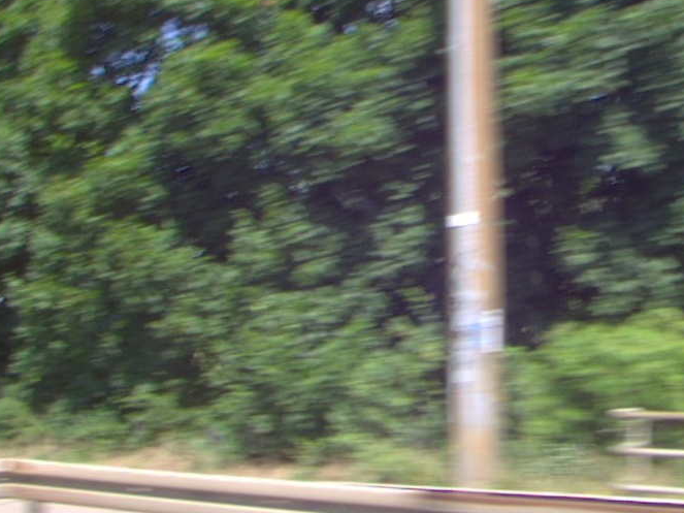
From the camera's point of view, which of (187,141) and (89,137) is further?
(89,137)

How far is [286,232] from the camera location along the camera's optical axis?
1314cm

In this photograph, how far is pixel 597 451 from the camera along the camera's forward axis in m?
10.6

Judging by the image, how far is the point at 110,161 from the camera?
1552cm

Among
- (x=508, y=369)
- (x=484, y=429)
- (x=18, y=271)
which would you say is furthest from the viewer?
(x=18, y=271)

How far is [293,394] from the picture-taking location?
12.0 meters

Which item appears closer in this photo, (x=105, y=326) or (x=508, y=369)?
(x=508, y=369)

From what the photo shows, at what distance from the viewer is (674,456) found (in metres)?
10.9

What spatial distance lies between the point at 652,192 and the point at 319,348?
4.33m

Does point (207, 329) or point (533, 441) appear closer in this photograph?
point (533, 441)

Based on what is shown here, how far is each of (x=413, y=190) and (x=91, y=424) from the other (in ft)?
18.2

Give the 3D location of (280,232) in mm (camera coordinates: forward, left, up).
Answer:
(13284, 769, 276)

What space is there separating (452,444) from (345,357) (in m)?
1.83

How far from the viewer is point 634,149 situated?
1105cm

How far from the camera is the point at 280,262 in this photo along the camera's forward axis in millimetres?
13160

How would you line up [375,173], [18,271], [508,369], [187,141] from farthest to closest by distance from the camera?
[18,271]
[187,141]
[375,173]
[508,369]

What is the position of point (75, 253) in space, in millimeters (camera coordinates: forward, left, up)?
(14618, 3643, 10)

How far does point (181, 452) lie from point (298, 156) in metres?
3.94

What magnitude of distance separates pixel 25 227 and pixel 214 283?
3.40m

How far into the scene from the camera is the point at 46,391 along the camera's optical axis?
15.5m

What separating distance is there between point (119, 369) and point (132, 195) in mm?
2274

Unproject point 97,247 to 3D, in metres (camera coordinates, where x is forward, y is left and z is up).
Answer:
(14.42, 3.31, 0.10)

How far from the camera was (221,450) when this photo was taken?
12.5m
